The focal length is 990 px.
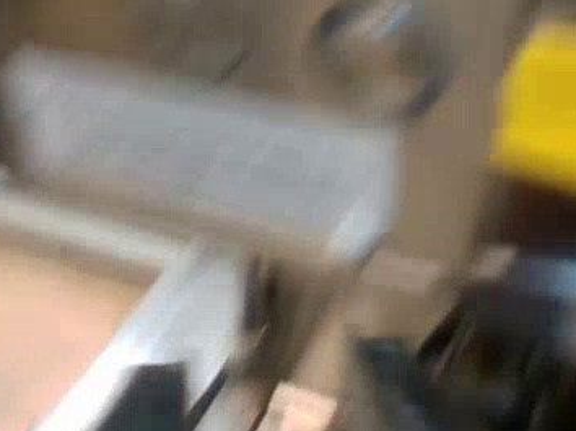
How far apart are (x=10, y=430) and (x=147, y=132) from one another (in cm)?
30.4

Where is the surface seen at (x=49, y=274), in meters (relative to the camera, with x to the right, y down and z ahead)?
(-0.125, 0.031, 0.516)

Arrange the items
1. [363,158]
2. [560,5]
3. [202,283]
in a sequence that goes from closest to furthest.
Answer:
[560,5] → [363,158] → [202,283]

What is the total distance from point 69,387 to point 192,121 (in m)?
0.319

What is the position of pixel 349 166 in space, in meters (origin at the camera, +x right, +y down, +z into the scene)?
(0.010, -0.008, 0.158)

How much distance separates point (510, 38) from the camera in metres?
0.135

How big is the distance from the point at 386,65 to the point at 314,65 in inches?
0.44

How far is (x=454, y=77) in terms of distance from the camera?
142 mm

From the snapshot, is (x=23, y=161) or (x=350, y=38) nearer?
(x=350, y=38)

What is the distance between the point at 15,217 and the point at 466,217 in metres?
0.401

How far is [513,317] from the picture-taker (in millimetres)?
165

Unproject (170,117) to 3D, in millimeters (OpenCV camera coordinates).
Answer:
(-20, -16, 165)

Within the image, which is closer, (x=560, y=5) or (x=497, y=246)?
(x=560, y=5)

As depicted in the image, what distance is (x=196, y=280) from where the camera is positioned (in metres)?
0.444

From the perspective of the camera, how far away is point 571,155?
140 mm

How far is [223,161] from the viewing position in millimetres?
166

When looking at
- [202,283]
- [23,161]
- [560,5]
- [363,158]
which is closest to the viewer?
[560,5]

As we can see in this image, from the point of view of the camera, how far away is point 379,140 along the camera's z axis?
0.500 ft

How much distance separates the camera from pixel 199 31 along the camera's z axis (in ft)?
0.502

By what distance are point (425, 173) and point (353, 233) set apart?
1.8 cm

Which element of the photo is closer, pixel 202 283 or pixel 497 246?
pixel 497 246

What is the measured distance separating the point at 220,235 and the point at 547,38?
0.068 m

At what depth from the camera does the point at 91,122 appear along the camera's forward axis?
172 mm
